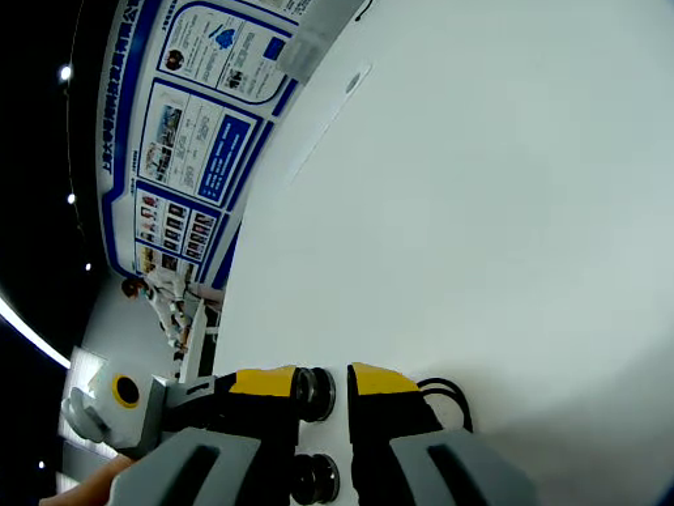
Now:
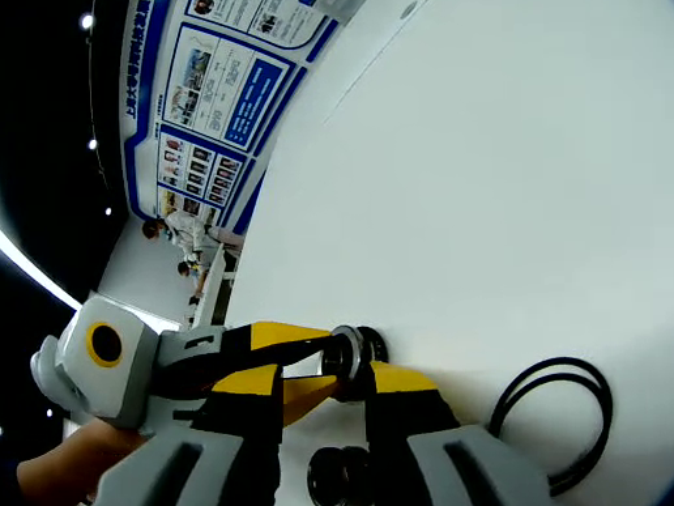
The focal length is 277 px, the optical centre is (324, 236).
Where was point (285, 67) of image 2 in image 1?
[252, 122]
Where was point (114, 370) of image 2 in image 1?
[134, 410]
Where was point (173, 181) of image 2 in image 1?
[150, 237]
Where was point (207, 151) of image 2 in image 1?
[181, 207]
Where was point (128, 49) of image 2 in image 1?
[104, 103]
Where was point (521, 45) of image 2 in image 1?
[428, 128]
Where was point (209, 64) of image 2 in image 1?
[181, 121]
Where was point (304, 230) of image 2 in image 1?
[275, 288]
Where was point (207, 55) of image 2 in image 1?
[178, 112]
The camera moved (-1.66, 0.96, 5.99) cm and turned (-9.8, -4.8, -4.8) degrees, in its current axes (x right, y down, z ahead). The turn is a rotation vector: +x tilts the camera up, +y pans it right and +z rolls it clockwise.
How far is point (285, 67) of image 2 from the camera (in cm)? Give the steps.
Same point in image 1: (252, 122)
Lens distortion: too large to triangulate
Estimated depth: about 190.2 cm
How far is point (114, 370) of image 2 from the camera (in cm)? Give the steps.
Same point in image 1: (134, 410)
Lens distortion: too large to triangulate
Estimated depth: about 10.9 cm
